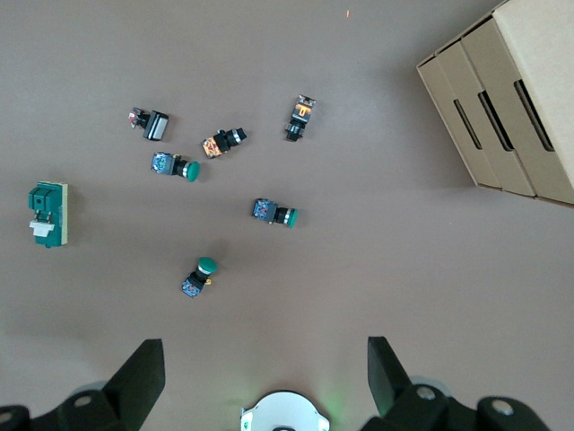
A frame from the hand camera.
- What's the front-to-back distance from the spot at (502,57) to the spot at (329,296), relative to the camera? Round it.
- 31 cm
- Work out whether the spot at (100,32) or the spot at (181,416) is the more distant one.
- The spot at (181,416)
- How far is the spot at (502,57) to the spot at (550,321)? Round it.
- 57 cm
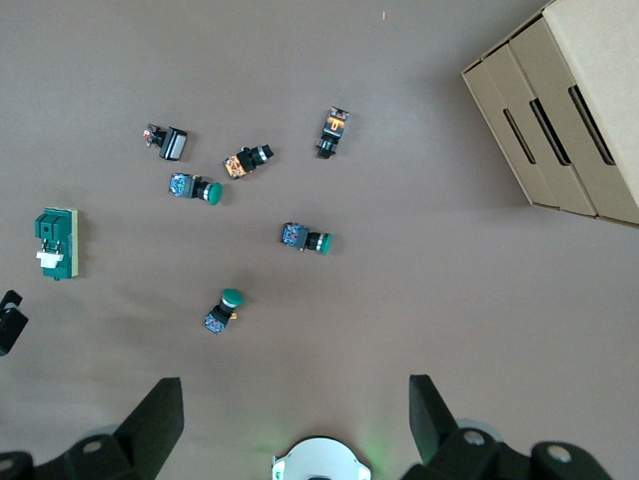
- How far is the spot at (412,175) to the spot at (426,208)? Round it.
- 6 cm
